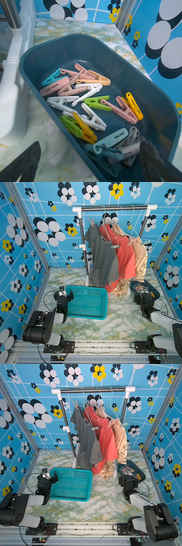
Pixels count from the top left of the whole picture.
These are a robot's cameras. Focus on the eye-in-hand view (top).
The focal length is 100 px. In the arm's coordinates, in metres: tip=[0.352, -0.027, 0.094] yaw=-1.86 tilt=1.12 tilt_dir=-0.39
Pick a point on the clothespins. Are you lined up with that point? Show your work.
Clothespins: pixel (91, 101)
Going straight down, the gripper lands at: (85, 149)
Error right in the picture: about 0.021 m
Error up in the picture: about 0.088 m
Picture right, in the arm's axes = (cos(yaw), sin(yaw)) = (cos(-1.86), sin(-1.86)) = (-0.285, -0.958)
Picture up, in the arm's axes = (-sin(yaw), cos(yaw)) = (0.958, -0.285)
Move = error right * picture right + error up * picture up = 0.021 * (-0.285, -0.958) + 0.088 * (0.958, -0.285) = (0.078, -0.045) m
Goal = tip + move = (0.352, -0.027) + (0.078, -0.045) = (0.430, -0.072) m
Distance to move = sqrt(0.078^2 + (-0.045)^2) = 0.090 m
Lined up (within 0.02 m)? 0.090 >= 0.02, so no
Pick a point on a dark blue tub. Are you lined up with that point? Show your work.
Dark blue tub: pixel (93, 45)
Going straight down, the gripper lands at: (85, 149)
Error right in the picture: about 0.018 m
Error up in the picture: about 0.203 m
Picture right, in the arm's axes = (cos(yaw), sin(yaw)) = (cos(-1.86), sin(-1.86)) = (-0.285, -0.958)
Picture up, in the arm's axes = (-sin(yaw), cos(yaw)) = (0.958, -0.285)
Move = error right * picture right + error up * picture up = 0.018 * (-0.285, -0.958) + 0.203 * (0.958, -0.285) = (0.189, -0.075) m
Goal = tip + move = (0.352, -0.027) + (0.189, -0.075) = (0.541, -0.102) m
Distance to move = sqrt(0.189^2 + (-0.075)^2) = 0.203 m
Lined up (within 0.02 m)? 0.203 >= 0.02, so no
